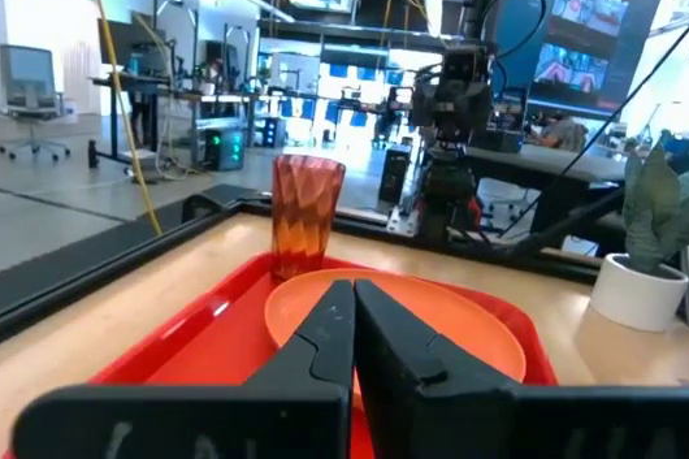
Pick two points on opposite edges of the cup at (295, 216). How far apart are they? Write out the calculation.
Real size ≈ 7.2 cm
Opposite edges: (273, 215), (332, 220)
Apparent size = √((332 - 273)² + (220 - 215)²) = 59 px
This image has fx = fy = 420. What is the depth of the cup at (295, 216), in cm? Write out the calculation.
Depth = focal length × real size / apparent size = 420 × 7.2 / 59 = 51.3 cm
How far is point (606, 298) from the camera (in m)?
0.574
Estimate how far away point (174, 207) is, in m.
3.205
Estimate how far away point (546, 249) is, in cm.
77.8
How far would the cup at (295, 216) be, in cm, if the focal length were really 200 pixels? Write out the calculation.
Depth = focal length × real size / apparent size = 200 × 7.2 / 59 = 24.4 cm
